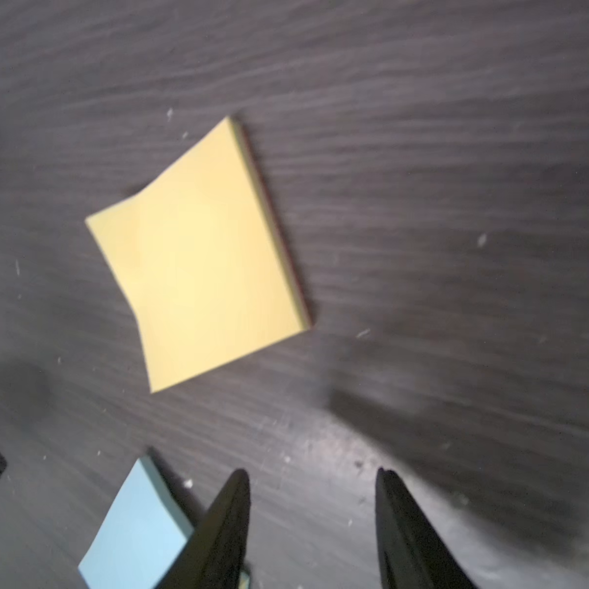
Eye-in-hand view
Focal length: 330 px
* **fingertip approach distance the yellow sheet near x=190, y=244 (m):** 0.059
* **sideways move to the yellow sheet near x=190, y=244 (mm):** left by 50
